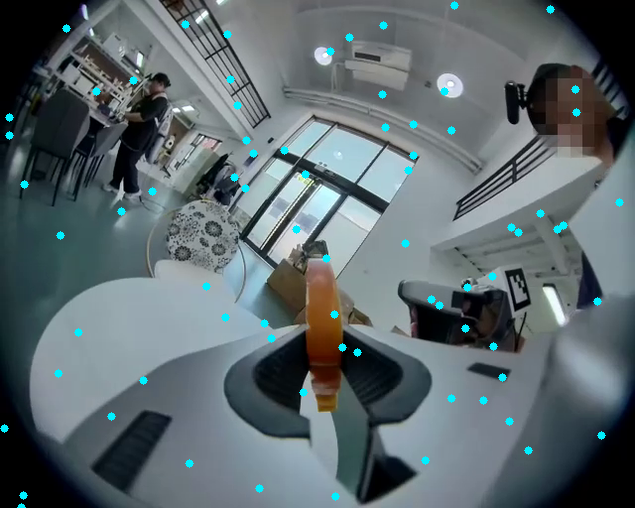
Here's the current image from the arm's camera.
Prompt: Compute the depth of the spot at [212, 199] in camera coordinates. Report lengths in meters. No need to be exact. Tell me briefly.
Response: The camera is 3.1 meters from the spot at [212, 199].

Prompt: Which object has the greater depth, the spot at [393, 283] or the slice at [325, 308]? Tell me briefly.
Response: That would be the spot at [393, 283].

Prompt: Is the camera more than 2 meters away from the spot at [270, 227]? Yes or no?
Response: yes

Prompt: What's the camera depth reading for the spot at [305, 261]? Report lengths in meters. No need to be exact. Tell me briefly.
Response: 2.5 meters or so.

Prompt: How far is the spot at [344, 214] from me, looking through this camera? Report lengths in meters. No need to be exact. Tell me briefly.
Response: Its depth is about 3.3 meters.

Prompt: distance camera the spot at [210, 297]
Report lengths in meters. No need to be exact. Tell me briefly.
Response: I'd estimate 0.3 meters.

